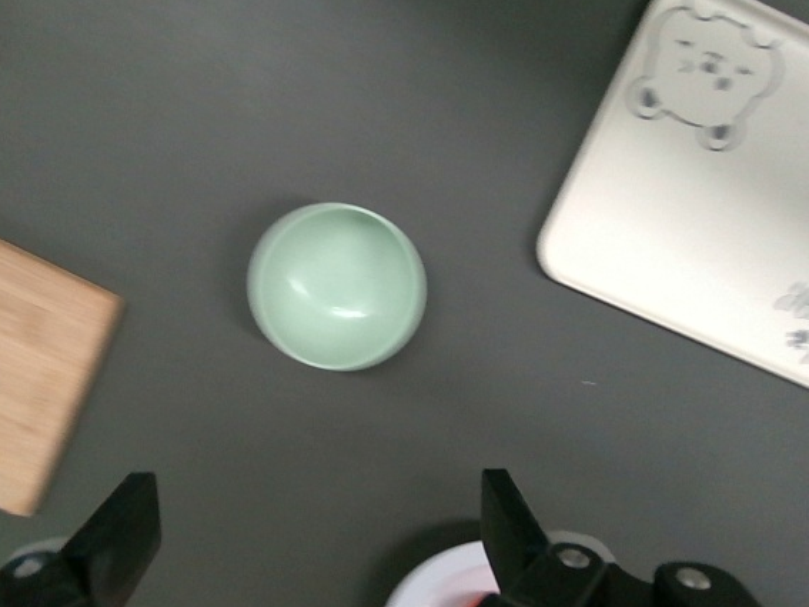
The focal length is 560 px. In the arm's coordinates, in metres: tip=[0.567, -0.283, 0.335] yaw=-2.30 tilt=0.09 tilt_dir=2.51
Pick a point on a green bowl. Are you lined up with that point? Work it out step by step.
Green bowl: pixel (334, 273)
Spot straight below the gripper: (341, 301)
Offset right in the picture ≈ -0.006 m
Offset up in the picture ≈ 0.024 m
Picture right, in the arm's axes = (cos(yaw), sin(yaw)) = (cos(-2.30), sin(-2.30)) = (-0.666, -0.746)
Picture up, in the arm's axes = (-sin(yaw), cos(yaw)) = (0.746, -0.666)
Move = offset right × picture right + offset up × picture up = -0.006 × (-0.666, -0.746) + 0.024 × (0.746, -0.666) = (0.022, -0.012) m
Target = tip + move = (0.567, -0.283) + (0.022, -0.012) = (0.589, -0.295) m
Length of the move = √(0.022² + (-0.012)²) = 0.025 m
Lined up (within 0.02 m)? 0.025 ≥ 0.02, so no
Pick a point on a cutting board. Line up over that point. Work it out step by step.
Cutting board: pixel (2, 334)
Spot straight below the gripper: (341, 301)
Offset right in the picture ≈ -0.303 m
Offset up in the picture ≈ -0.025 m
Picture right, in the arm's axes = (cos(yaw), sin(yaw)) = (cos(-2.30), sin(-2.30)) = (-0.666, -0.746)
Picture up, in the arm's axes = (-sin(yaw), cos(yaw)) = (0.746, -0.666)
Move = offset right × picture right + offset up × picture up = -0.303 × (-0.666, -0.746) + (-0.025) × (0.746, -0.666) = (0.183, 0.243) m
Target = tip + move = (0.567, -0.283) + (0.183, 0.243) = (0.750, -0.040) m
Length of the move = √(0.183² + 0.243²) = 0.304 m
Lined up before the move (within 0.02 m)? 0.304 ≥ 0.02, so no
